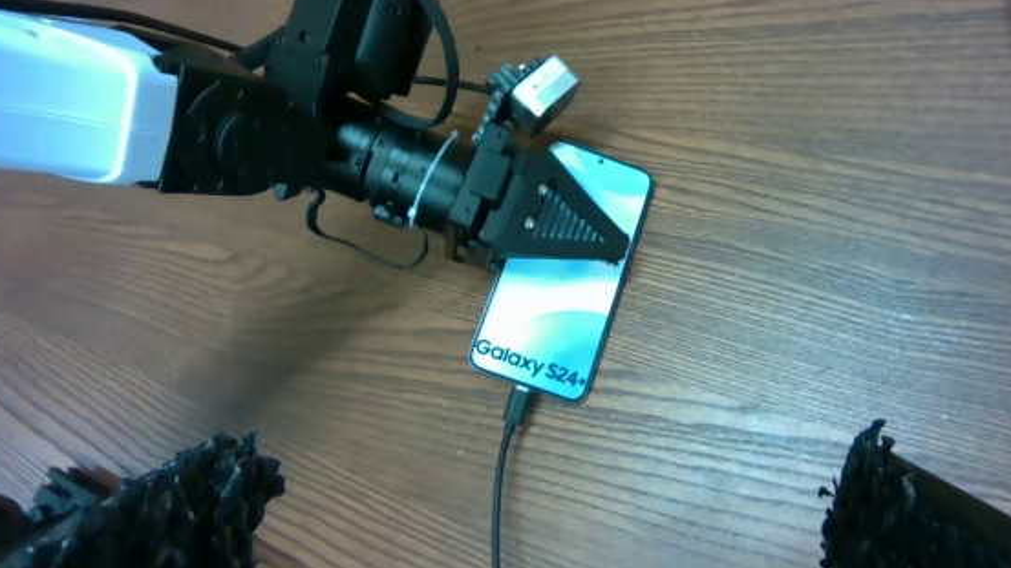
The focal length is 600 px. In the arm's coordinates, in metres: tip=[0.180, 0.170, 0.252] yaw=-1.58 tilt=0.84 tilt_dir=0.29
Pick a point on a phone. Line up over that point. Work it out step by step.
Phone: pixel (536, 347)
Going straight down, the gripper lands at: (702, 476)
Error right in the image ≈ -0.094 m
Error up in the image ≈ 0.075 m
Image right, in the arm's axes = (cos(yaw), sin(yaw)) = (cos(-1.58), sin(-1.58)) = (-0.009, -1.000)
Image up, in the arm's axes = (-sin(yaw), cos(yaw)) = (1.000, -0.009)
Move = error right × image right + error up × image up = -0.094 × (-0.009, -1.000) + 0.075 × (1.000, -0.009) = (0.076, 0.093) m
Target = tip + move = (0.180, 0.170) + (0.076, 0.093) = (0.256, 0.263) m
Distance to move = √(0.076² + 0.093²) = 0.120 m
Lined up to begin with (within 0.02 m)? 0.120 ≥ 0.02, so no
